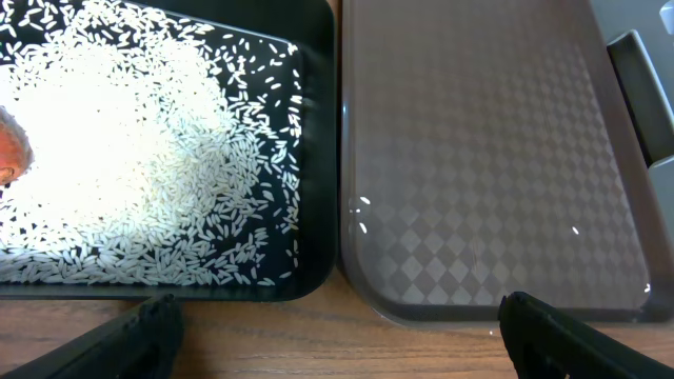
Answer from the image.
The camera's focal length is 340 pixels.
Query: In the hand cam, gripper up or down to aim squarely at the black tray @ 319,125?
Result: up
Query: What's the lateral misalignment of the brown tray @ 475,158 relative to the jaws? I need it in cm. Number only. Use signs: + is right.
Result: 10.6
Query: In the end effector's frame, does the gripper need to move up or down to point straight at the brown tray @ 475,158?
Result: down
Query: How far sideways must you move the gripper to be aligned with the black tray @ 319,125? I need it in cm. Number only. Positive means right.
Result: -1.2
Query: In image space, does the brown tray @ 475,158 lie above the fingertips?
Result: yes
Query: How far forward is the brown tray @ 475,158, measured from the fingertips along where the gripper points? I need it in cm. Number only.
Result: 18.0
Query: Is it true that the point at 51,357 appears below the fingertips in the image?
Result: yes
